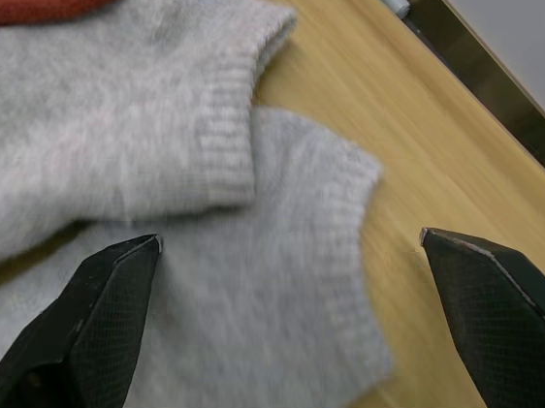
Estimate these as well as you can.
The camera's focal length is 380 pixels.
Which is the closer of the two, point (184, 39) or point (18, 203)?
point (18, 203)
Depth to the outer grey sock at pixel (271, 294), please.
10.3 cm
Depth estimate for point (1, 69), please.
10.9 cm
Give me the range from the camera to point (477, 245).
8.4 cm
Depth-wise, how much farther is point (471, 114) than point (34, 219)?
6.3 cm
What distance separates point (316, 316) from the camera?
10.4 cm
